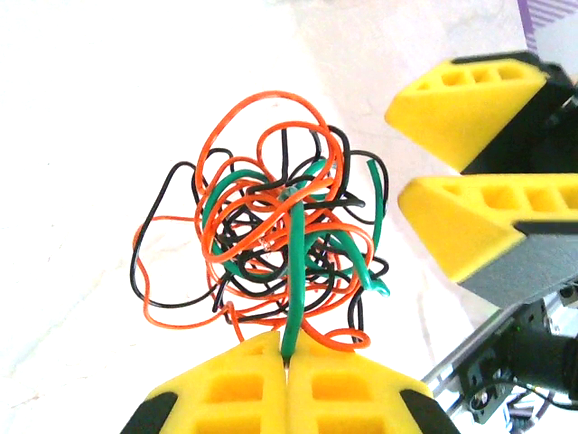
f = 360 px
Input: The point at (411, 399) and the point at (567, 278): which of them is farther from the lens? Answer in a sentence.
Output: Of the point at (411, 399) and the point at (567, 278), the camera is farther from the point at (567, 278).
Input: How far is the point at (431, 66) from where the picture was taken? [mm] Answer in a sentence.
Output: From the lens, the point at (431, 66) is about 389mm away.
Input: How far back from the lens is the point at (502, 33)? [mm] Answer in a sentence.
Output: From the lens, the point at (502, 33) is about 487mm away.
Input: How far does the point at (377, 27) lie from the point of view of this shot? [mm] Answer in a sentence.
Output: Along the camera's viewing axis, the point at (377, 27) is 345mm out.
